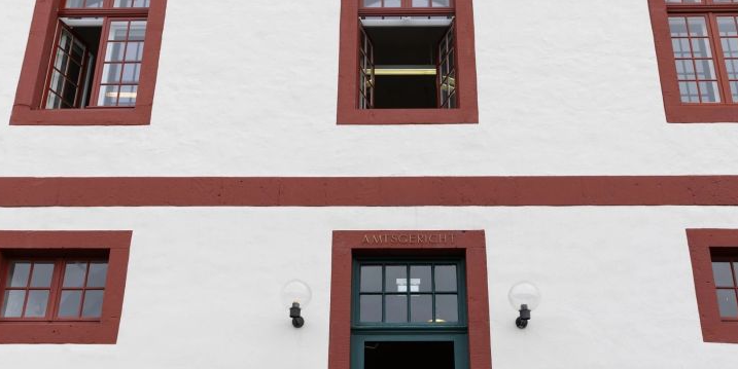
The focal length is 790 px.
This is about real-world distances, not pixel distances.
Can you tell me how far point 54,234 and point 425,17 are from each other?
4.83 metres

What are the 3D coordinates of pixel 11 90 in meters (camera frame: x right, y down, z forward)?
(-4.01, -1.05, 9.12)

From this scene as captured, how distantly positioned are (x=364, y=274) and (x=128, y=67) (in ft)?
12.6

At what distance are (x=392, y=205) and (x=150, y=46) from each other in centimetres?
340

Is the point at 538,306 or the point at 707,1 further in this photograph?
the point at 707,1

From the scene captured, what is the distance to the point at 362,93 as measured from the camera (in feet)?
30.6

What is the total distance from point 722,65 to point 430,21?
344 centimetres

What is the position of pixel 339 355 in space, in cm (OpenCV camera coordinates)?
(-29, 166, 773)

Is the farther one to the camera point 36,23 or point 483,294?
point 36,23

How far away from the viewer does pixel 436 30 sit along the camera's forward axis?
383 inches

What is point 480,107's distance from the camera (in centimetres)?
874

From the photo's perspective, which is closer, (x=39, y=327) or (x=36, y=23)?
(x=39, y=327)

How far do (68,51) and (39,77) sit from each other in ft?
2.25

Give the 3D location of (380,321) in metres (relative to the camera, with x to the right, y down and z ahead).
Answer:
(0.12, 1.40, 8.10)

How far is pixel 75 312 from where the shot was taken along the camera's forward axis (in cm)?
823

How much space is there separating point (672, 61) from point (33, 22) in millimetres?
7406

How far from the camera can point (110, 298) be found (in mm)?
8047

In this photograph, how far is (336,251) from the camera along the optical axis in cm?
813

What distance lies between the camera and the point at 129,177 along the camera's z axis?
8581 mm

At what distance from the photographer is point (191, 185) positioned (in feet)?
28.0

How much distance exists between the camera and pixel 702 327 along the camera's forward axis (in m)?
7.64
